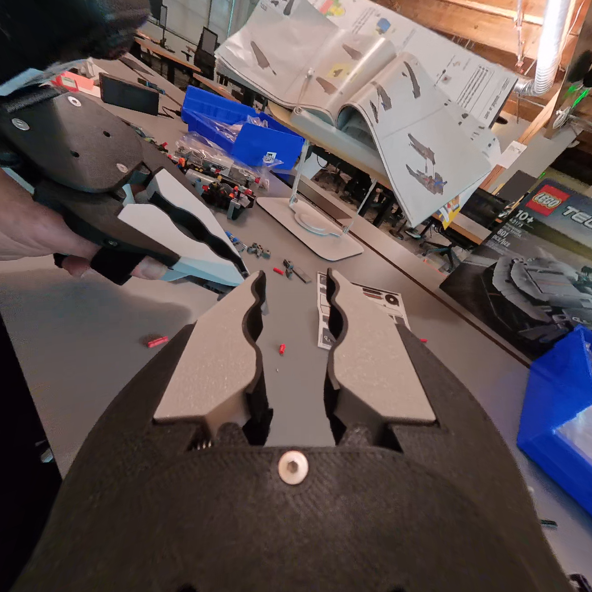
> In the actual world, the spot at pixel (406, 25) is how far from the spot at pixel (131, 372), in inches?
Approximately 27.7in
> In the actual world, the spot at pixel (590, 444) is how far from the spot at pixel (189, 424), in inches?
Approximately 16.7in
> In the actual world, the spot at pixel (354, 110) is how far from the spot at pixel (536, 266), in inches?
Approximately 16.9in
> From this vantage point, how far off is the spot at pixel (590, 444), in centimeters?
Approximately 26.9cm
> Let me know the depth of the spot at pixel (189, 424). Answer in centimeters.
Approximately 6.1cm
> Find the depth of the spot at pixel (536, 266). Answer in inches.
Approximately 18.0in
